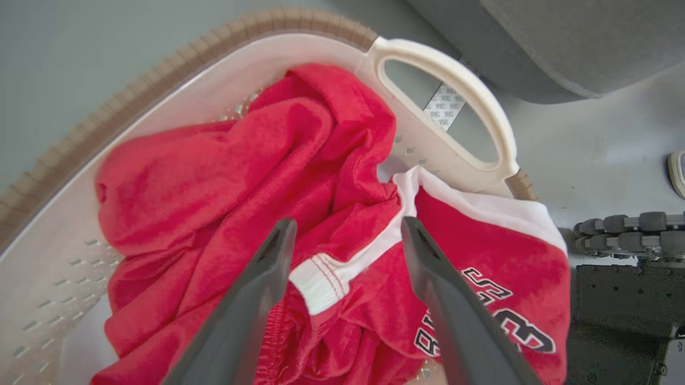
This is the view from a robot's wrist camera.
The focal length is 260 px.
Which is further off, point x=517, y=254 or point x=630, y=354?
point x=630, y=354
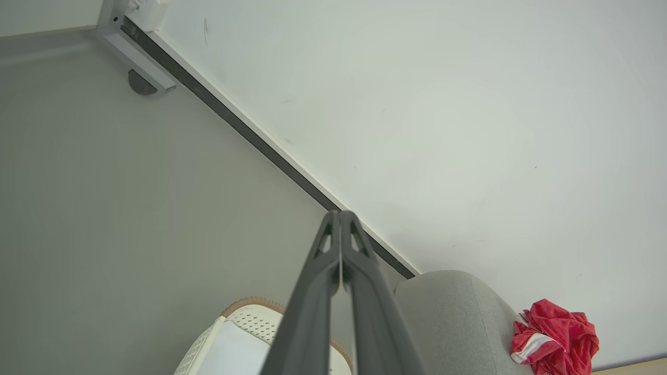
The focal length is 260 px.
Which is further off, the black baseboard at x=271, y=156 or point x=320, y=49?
black baseboard at x=271, y=156
